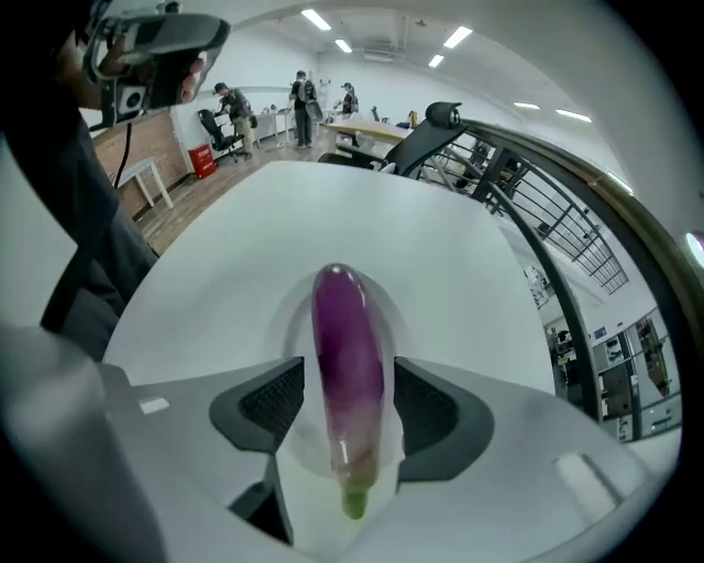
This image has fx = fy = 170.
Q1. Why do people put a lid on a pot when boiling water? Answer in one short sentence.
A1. A lid keeps the heat in so the water boils faster.

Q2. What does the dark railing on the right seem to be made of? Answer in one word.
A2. Metal

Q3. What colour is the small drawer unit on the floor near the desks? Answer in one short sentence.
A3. The small drawer unit is red.

Q4. What's the range from the camera to the spot at (436, 282)? Tell me briefly.
A4. 19.9 centimeters from the camera.

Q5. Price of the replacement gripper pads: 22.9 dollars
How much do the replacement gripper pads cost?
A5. 22.9 dollars

Q6. distance camera the spot at (295, 320)
Tell me briefly.
A6. I'd estimate 14.9 centimeters.

Q7. Depth comparison between the spot at (301, 320) and the spot at (328, 179): which is farther? Tell me briefly.
A7. The more distant is the spot at (328, 179).

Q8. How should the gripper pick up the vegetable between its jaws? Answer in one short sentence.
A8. Close the jaws gently around its middle so the skin isn't bruised.

Q9. Work out which of the spot at (408, 173) and the spot at (474, 216) is closer to the camera. Tell me briefly.
A9. The spot at (474, 216) is closer.

